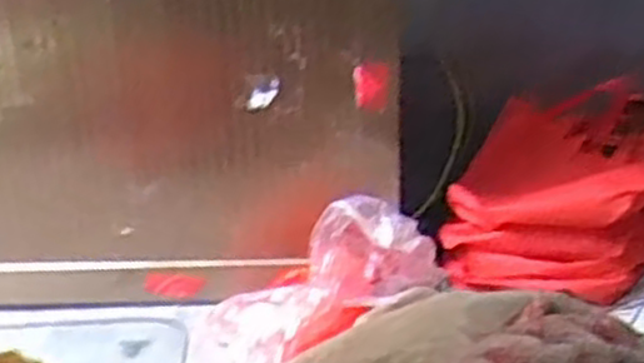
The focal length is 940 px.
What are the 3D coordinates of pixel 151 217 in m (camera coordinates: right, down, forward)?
(-0.319, 0.067, 1.758)

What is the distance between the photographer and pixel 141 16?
5.080ft

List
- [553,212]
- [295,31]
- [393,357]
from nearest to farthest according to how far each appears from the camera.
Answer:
[393,357], [295,31], [553,212]

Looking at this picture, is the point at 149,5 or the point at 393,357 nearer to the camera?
the point at 393,357

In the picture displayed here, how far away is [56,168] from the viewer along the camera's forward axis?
5.412ft

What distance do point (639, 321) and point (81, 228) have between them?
1.00m

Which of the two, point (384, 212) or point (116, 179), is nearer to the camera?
point (384, 212)

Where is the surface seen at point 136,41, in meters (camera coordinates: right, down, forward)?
(-0.310, -0.233, 1.578)

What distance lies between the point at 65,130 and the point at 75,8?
0.715 ft

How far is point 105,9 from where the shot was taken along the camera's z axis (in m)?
1.52

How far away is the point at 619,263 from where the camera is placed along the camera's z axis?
1.62m

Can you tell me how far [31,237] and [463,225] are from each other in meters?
0.78

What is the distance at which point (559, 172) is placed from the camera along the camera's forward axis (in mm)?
1954

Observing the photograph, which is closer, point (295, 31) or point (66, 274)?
point (295, 31)

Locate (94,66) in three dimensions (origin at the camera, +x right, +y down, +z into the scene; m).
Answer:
(-0.384, -0.193, 1.587)

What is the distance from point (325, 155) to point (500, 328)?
2.598 feet

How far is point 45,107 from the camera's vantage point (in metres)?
1.58

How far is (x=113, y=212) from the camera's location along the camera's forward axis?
5.591 ft

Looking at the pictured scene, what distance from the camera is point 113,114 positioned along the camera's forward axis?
1.65m

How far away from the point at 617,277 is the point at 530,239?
16.7cm

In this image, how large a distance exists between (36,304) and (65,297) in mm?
56

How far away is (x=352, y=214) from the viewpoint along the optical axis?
1465 millimetres

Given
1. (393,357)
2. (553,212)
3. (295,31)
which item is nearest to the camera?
(393,357)
